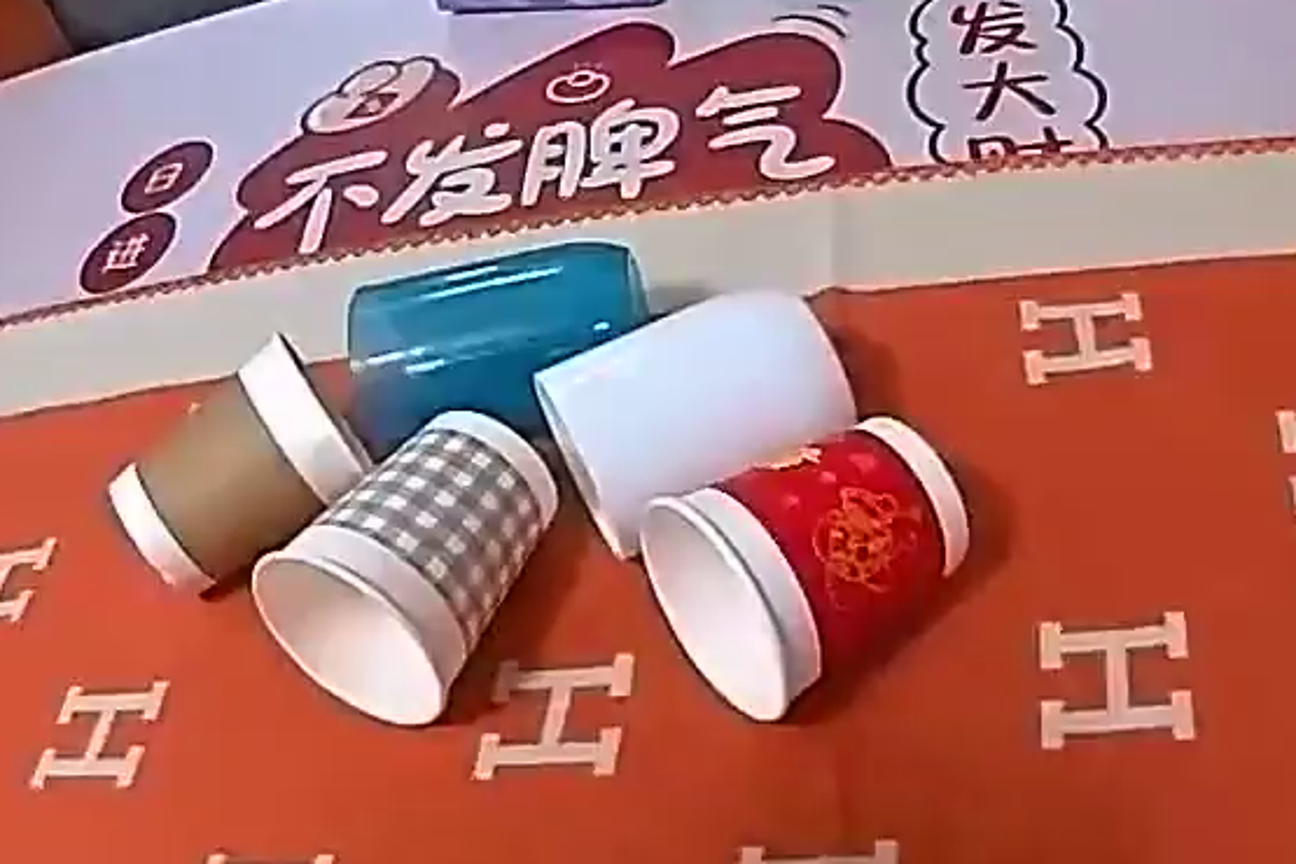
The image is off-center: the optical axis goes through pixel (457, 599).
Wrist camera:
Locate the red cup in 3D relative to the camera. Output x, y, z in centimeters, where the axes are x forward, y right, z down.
39.3, 7.4, -2.0

